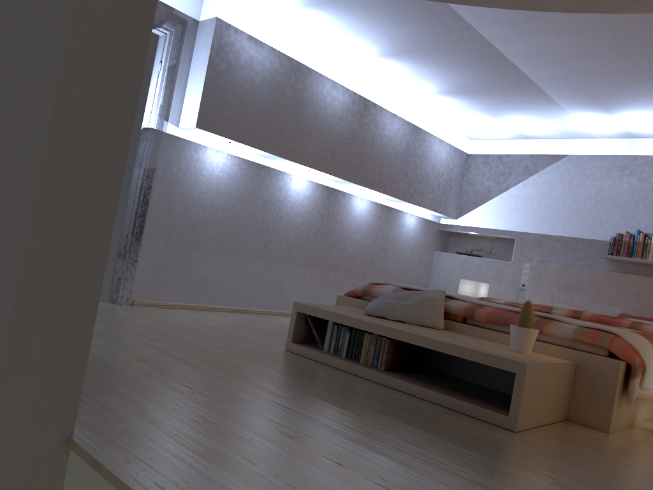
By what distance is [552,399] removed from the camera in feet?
9.06

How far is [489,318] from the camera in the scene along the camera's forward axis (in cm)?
340

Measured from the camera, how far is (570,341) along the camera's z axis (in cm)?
312

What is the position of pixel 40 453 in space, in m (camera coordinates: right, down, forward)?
(-0.75, 0.54, 1.48)

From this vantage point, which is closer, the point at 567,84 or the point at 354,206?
the point at 567,84

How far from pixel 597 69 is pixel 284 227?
286 centimetres

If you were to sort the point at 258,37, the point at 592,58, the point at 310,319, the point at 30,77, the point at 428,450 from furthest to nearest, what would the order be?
1. the point at 258,37
2. the point at 592,58
3. the point at 310,319
4. the point at 428,450
5. the point at 30,77

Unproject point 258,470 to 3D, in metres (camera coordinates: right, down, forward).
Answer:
(-0.18, 0.61, 1.54)

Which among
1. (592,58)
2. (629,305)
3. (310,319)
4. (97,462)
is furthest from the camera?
(629,305)

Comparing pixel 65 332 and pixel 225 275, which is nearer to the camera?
pixel 65 332

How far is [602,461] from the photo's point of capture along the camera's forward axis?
2270 millimetres

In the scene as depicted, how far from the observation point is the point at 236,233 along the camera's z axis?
481 centimetres

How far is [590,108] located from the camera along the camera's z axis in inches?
203

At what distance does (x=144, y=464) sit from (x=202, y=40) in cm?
353

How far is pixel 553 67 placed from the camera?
4.39 metres

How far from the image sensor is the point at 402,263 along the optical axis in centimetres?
663

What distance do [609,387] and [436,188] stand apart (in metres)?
3.99

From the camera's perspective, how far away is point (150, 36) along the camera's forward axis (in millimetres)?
1564

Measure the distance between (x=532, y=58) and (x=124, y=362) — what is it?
361 cm

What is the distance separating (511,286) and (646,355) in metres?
3.42

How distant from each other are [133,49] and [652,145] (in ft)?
18.4

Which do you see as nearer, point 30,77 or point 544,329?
point 30,77

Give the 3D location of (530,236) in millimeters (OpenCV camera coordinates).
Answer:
(2289, -96, 6332)
